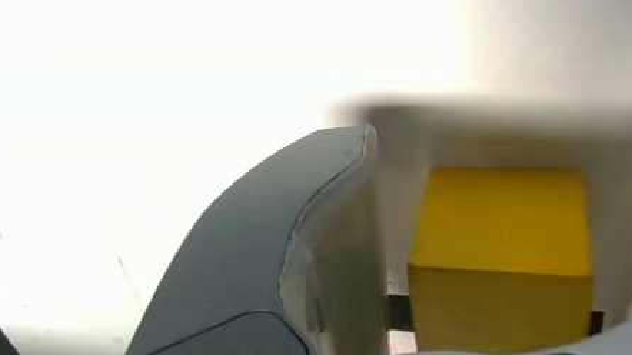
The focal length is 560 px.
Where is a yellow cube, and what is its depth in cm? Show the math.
Position in the image: (499, 261)
Edges: (409, 261), (591, 261)
Apparent size = 591 - 409 = 182 px
Physical size ≈ 3.9 cm
Distance = focal length * physical size / apparent size = 560 * 3.9 / 182 = 12.0 cm
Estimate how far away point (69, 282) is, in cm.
23.2
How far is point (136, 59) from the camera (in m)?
0.16
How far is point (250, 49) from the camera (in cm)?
14.8
